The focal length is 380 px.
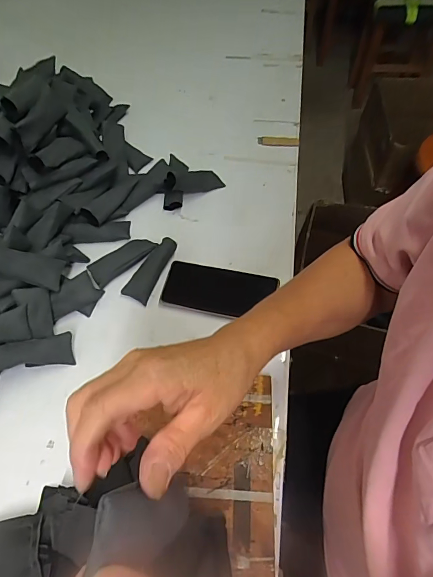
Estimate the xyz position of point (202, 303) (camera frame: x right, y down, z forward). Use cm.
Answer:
(-2.0, 2.1, 53.3)

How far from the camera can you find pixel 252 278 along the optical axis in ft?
1.787

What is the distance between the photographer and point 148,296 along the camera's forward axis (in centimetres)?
55.0

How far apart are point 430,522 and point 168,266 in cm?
42.6

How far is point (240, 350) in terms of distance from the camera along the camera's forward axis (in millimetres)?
246

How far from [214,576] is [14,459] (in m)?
0.261

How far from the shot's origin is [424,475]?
252 millimetres

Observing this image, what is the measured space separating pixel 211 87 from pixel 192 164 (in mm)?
245

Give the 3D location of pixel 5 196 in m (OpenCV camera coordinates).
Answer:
(-0.295, -0.129, 0.532)

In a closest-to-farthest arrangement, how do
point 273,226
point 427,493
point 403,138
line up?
point 427,493 → point 273,226 → point 403,138

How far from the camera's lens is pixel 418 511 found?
0.256 meters

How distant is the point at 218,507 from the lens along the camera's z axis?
1.315 feet

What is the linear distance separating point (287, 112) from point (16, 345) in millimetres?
794

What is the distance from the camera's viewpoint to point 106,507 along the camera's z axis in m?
0.171

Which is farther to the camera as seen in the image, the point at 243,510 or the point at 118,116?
the point at 118,116

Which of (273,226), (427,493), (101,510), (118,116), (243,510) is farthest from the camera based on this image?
(118,116)

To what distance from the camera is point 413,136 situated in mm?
1386

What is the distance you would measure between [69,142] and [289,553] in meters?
0.692

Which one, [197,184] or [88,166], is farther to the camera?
[197,184]

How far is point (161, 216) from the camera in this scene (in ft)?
2.041

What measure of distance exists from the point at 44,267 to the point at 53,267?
0.011 metres

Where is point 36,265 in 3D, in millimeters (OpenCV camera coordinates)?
(-233, -29, 492)

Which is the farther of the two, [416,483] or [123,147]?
[123,147]
